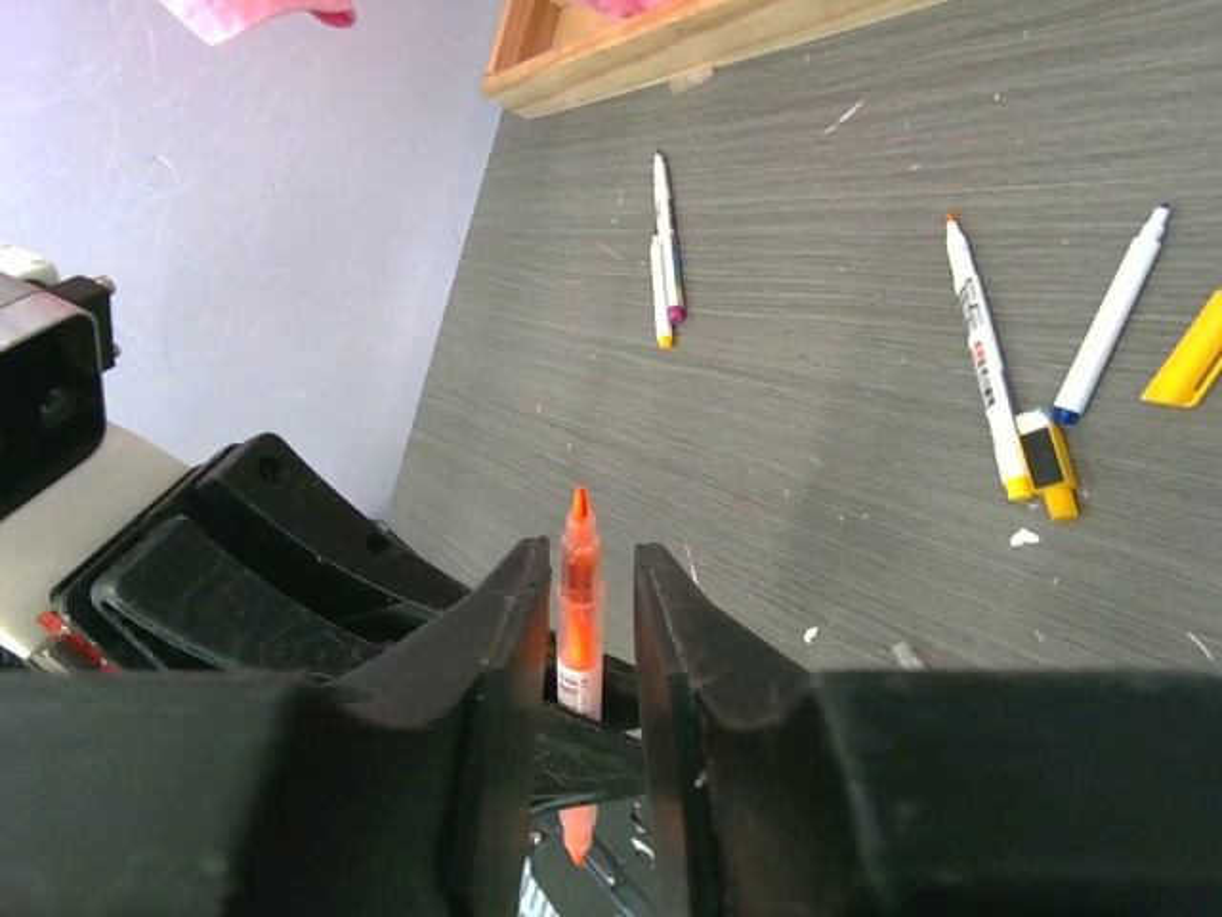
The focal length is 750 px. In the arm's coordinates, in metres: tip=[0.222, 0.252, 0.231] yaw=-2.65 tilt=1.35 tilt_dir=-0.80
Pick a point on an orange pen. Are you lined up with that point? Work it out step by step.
Orange pen: pixel (579, 629)
Going straight down, the gripper lands at: (589, 557)
Error right in the picture ≈ -0.008 m
Error up in the picture ≈ -0.014 m
Picture right, in the arm's axes = (cos(yaw), sin(yaw)) = (cos(-2.65), sin(-2.65)) = (-0.882, -0.472)
Picture up, in the arm's axes = (-sin(yaw), cos(yaw)) = (0.472, -0.882)
Move = error right · picture right + error up · picture up = -0.008 · (-0.882, -0.472) + (-0.014) · (0.472, -0.882) = (0.000, 0.016) m
Goal = tip + move = (0.222, 0.252) + (0.000, 0.016) = (0.222, 0.268) m
Length of the move = √(0.000² + 0.016²) = 0.016 m
Lined up (within 0.02 m)? 0.016 < 0.02, so yes
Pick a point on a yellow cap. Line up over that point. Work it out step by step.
Yellow cap: pixel (1058, 497)
Going straight down, the gripper lands at: (589, 557)
Error right in the picture ≈ 0.018 m
Error up in the picture ≈ 0.049 m
Picture right, in the arm's axes = (cos(yaw), sin(yaw)) = (cos(-2.65), sin(-2.65)) = (-0.882, -0.472)
Picture up, in the arm's axes = (-sin(yaw), cos(yaw)) = (0.472, -0.882)
Move = error right · picture right + error up · picture up = 0.018 · (-0.882, -0.472) + 0.049 · (0.472, -0.882) = (0.007, -0.052) m
Goal = tip + move = (0.222, 0.252) + (0.007, -0.052) = (0.229, 0.200) m
Length of the move = √(0.007² + (-0.052)²) = 0.052 m
Lined up already (within 0.02 m)? 0.052 ≥ 0.02, so no
